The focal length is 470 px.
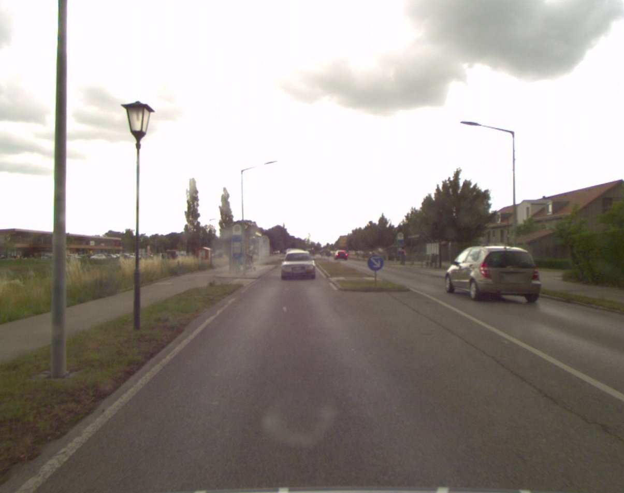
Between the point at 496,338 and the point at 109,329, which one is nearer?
the point at 496,338

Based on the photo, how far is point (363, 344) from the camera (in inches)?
310

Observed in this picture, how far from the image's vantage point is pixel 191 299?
14513 millimetres

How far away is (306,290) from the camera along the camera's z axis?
17.7 m

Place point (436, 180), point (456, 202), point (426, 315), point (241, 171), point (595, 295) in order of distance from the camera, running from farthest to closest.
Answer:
point (436, 180) → point (456, 202) → point (241, 171) → point (595, 295) → point (426, 315)

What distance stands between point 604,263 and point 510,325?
381 inches

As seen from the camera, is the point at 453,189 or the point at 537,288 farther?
the point at 453,189

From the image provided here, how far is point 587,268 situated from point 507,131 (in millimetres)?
6047

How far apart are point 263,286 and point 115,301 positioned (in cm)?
647

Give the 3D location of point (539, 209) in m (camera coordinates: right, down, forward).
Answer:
(33.15, -5.39, 71.90)

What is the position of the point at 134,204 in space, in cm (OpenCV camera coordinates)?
(-325, -76, 834)

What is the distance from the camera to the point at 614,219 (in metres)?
27.6

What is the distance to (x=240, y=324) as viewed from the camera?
10.2 metres

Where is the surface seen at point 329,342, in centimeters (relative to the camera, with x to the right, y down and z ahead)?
(25, 163, 798)

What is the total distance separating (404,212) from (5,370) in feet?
161

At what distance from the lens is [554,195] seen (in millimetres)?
74744

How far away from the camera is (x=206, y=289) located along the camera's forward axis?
62.5ft

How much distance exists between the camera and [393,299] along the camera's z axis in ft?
46.9

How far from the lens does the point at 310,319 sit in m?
10.8

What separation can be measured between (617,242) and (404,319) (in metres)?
10.3

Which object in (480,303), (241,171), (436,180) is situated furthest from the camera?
(436,180)

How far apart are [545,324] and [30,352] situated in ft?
32.6
